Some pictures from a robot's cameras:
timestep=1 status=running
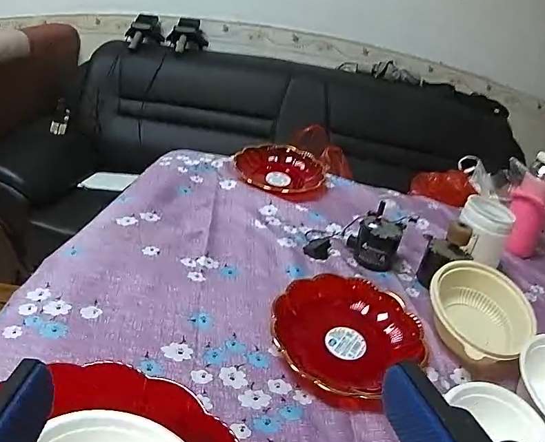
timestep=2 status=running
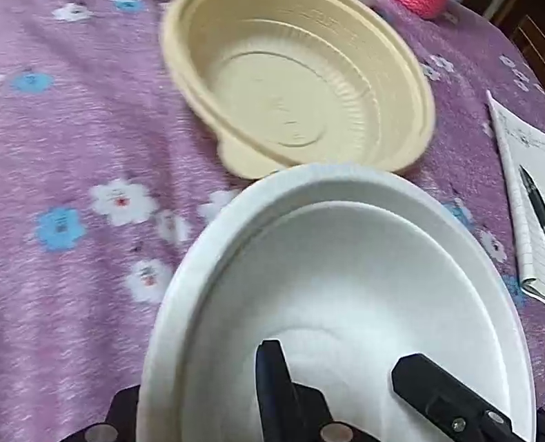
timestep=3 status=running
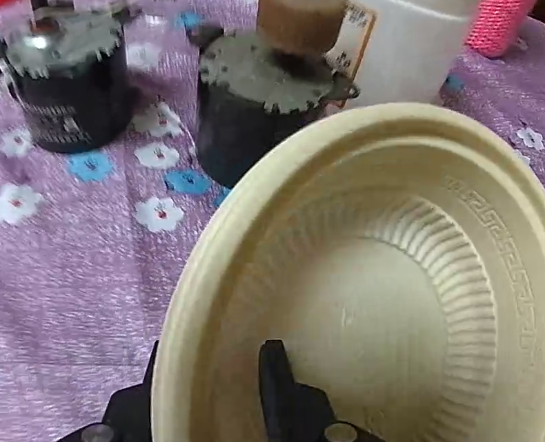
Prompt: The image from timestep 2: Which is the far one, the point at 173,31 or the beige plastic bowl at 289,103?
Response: beige plastic bowl at 289,103

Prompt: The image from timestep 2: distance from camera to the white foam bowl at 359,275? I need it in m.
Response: 0.15

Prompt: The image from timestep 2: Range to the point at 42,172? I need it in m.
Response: 0.17

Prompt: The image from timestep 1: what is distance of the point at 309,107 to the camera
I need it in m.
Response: 1.55

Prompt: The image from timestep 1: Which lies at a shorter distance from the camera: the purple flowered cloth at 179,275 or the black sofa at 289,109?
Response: purple flowered cloth

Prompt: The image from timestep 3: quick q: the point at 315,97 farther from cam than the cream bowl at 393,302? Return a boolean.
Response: true

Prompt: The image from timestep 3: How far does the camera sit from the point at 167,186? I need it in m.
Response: 0.19

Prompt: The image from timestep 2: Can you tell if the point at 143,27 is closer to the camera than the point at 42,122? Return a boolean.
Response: false

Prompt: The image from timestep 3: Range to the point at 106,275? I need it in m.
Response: 0.16

